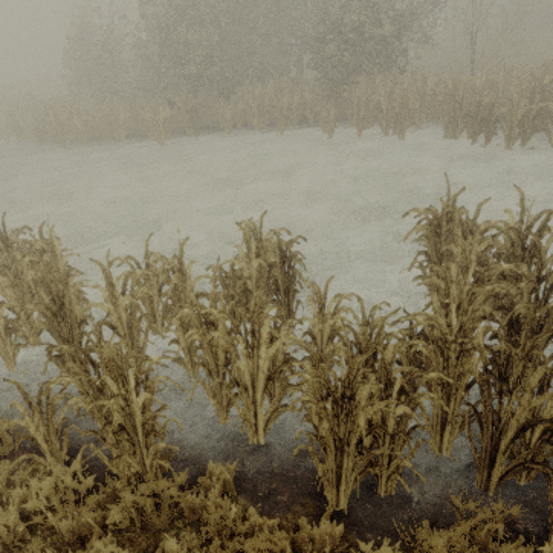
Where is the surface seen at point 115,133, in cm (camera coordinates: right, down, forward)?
(-792, -688, 2346)

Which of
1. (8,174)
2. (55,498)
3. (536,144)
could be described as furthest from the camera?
(8,174)

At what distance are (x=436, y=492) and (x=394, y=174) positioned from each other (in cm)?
1121

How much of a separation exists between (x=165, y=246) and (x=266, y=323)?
284 inches

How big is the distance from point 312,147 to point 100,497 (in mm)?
15966

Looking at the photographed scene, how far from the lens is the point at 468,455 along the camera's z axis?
552cm

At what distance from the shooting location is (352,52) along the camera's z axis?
20997 mm

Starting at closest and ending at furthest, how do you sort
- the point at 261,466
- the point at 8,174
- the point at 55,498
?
1. the point at 55,498
2. the point at 261,466
3. the point at 8,174

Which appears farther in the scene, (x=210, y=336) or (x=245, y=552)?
(x=210, y=336)

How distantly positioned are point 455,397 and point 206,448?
278 centimetres

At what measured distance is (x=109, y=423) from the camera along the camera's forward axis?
4.58 m

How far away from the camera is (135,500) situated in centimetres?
441

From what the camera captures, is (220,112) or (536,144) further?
(220,112)

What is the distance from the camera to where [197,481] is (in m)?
5.15

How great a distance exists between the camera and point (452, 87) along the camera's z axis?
16906 mm

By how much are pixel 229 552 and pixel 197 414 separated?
7.08 ft

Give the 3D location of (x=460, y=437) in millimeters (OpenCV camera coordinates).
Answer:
(2033, 1845, 5770)

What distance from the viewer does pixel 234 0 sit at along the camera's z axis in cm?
2507

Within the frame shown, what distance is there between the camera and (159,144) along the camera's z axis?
2160 cm

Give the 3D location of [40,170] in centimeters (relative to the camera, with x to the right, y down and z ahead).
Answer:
(-992, -444, 1963)

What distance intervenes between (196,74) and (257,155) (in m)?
8.47

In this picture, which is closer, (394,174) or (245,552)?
(245,552)

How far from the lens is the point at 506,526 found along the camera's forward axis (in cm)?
468
